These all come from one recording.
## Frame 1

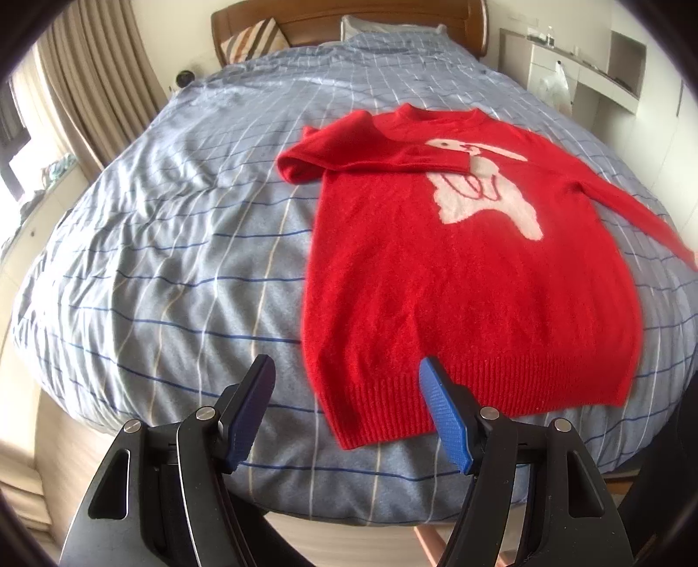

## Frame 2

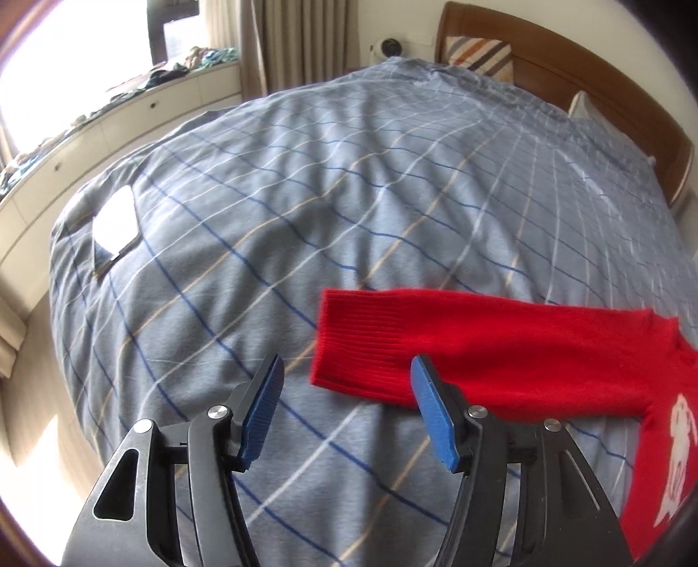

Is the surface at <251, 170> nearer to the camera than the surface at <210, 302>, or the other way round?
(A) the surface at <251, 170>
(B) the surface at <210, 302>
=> B
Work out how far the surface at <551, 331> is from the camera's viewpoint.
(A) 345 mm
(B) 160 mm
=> B
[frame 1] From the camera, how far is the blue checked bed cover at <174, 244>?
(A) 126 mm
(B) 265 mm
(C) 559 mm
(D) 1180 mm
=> B
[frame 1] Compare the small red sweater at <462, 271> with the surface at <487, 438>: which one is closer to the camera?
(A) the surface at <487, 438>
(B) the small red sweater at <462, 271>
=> A
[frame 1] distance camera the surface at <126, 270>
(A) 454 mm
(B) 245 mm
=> B
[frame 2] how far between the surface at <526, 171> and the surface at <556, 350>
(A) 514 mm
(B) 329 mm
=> B
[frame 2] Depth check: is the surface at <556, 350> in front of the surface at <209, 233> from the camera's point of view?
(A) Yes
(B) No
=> A
